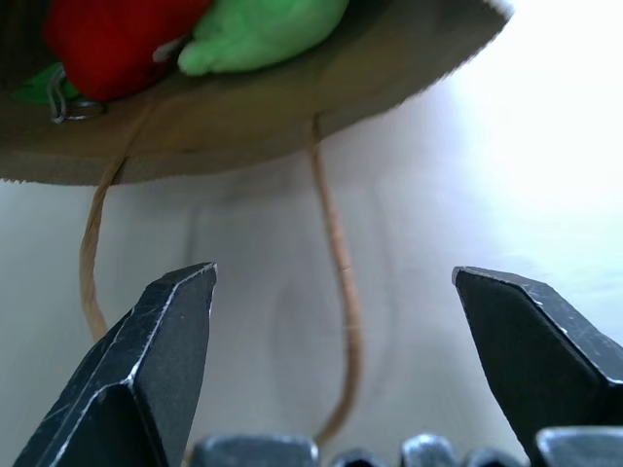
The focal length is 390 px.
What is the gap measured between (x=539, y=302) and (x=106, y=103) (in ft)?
0.59

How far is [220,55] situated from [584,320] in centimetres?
14.7

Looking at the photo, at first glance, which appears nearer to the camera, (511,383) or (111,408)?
(111,408)

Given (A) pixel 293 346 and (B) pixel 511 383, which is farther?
(A) pixel 293 346

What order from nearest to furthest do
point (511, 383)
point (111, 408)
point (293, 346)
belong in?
point (111, 408) < point (511, 383) < point (293, 346)

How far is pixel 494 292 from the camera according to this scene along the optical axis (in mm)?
84

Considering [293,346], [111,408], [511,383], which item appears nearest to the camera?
[111,408]

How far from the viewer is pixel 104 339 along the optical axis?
0.211ft

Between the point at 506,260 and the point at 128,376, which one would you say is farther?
the point at 506,260

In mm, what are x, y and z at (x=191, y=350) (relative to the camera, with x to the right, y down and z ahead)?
(-24, 24, 80)

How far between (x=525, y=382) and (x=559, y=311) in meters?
0.01

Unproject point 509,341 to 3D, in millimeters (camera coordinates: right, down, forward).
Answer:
(41, 22, 78)

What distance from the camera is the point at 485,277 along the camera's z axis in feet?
0.29

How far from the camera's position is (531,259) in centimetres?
12.8

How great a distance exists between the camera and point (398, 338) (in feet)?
0.39

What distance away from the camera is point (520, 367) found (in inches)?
2.92

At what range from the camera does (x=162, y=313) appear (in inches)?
2.69

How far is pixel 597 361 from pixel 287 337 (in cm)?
8.8

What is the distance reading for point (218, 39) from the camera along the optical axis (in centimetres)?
15.0

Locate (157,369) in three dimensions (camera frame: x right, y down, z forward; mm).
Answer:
(-25, 23, 64)

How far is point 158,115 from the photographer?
16.3 cm

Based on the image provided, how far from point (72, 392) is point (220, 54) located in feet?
0.44
